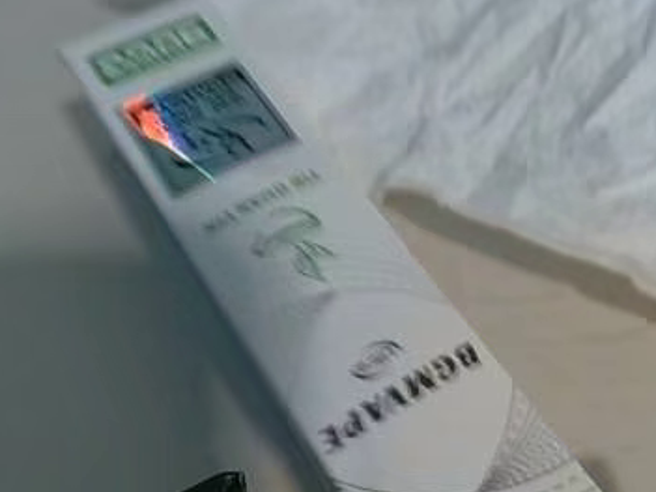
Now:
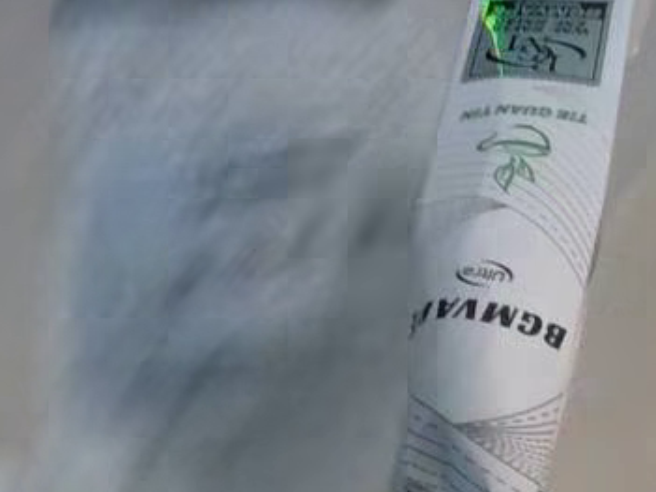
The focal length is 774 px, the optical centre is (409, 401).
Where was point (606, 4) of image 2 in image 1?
moved
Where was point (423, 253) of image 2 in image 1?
moved
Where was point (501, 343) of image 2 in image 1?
moved
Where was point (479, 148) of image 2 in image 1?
moved
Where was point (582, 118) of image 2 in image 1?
moved
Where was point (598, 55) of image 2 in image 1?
moved
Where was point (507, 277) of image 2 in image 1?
moved
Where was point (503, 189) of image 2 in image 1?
moved
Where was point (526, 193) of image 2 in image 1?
moved
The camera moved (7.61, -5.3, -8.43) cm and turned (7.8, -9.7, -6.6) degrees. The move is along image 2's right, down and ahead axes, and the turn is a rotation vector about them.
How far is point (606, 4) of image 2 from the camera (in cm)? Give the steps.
Match in image 1: it moved, so can't triangulate
Estimated depth ≈ 13.3 cm
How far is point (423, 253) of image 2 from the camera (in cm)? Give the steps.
Match in image 1: it moved, so can't triangulate
Estimated depth ≈ 11.5 cm
